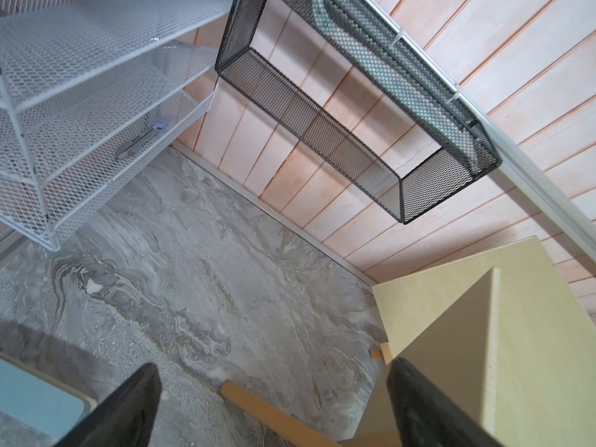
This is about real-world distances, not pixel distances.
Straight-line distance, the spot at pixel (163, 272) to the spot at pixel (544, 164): 63.5 cm.
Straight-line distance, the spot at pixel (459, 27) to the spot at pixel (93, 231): 58.1 cm.
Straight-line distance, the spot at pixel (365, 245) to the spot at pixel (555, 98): 38.2 cm.
